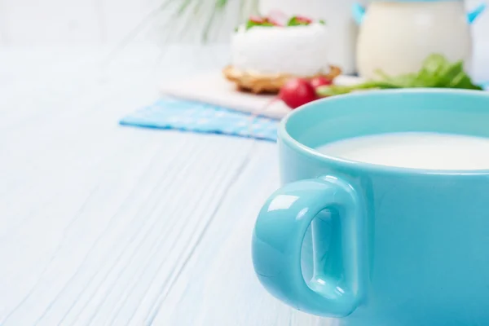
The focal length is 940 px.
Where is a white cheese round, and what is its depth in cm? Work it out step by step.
Location: (281, 50)
Endpoints: (231, 50), (327, 50)
Size in the image = 327 − 231 = 96 px
Physical size ≈ 10.4 cm
Distance from the camera = focal length × physical size ÷ size in the image = 940 × 10.4 ÷ 96 = 101.8 cm
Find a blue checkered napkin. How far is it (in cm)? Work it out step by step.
Location: (201, 119)
Endpoints: (121, 119), (276, 127)
Size in the image = √((276 − 121)² + (127 − 119)²) = 155 px
Physical size ≈ 15.5 cm
Distance from the camera = focal length × physical size ÷ size in the image = 940 × 15.5 ÷ 155 = 94.0 cm
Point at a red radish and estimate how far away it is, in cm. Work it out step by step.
Location: (297, 93)
Endpoints: (279, 94), (314, 91)
Size in the image = √((314 − 279)² + (94 − 91)²) = 35 px
Physical size ≈ 3.5 cm
Distance from the camera = focal length × physical size ÷ size in the image = 940 × 3.5 ÷ 35 = 94.0 cm
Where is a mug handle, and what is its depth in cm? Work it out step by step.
Location: (291, 236)
Endpoints: (302, 181), (319, 314)
Size in the image = √((319 − 302)² + (314 − 181)²) = 134 px
Physical size ≈ 7.4 cm
Distance from the camera = focal length × physical size ÷ size in the image = 940 × 7.4 ÷ 134 = 51.9 cm
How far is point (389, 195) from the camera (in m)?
0.518
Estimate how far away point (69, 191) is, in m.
0.753
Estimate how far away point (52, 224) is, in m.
0.700
